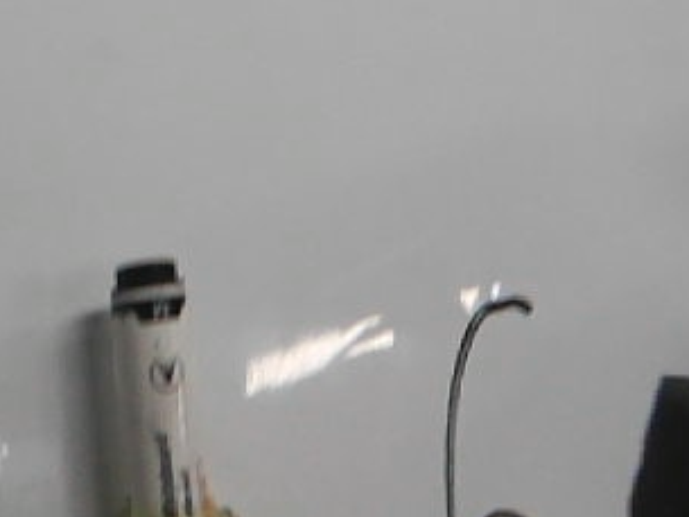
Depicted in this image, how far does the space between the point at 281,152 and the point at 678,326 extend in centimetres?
15.4

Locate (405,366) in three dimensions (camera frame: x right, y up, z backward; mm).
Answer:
(16, -28, -292)

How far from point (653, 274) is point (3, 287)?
20.9 centimetres

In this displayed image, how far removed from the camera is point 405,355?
0.962ft

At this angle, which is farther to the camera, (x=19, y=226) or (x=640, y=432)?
(x=640, y=432)

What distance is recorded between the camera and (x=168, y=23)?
261mm

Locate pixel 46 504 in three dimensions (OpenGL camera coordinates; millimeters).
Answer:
(-61, -49, -233)

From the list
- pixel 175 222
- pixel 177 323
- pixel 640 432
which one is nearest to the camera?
pixel 177 323

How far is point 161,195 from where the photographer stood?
256mm

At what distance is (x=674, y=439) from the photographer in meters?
0.108

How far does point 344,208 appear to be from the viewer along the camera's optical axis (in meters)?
0.287

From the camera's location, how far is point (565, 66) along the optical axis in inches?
13.59

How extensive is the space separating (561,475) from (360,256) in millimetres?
88

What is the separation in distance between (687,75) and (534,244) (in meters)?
0.101

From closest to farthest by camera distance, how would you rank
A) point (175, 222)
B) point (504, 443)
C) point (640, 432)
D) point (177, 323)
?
point (177, 323), point (175, 222), point (504, 443), point (640, 432)

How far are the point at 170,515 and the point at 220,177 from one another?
81mm

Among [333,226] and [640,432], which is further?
[640,432]

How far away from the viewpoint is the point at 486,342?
1.019ft

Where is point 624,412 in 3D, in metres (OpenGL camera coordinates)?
(0.083, -0.045, -0.339)

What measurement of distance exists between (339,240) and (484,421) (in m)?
0.065

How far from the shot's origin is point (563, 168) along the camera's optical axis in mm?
339

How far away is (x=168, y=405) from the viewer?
0.225 metres

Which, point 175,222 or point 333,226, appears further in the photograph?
point 333,226
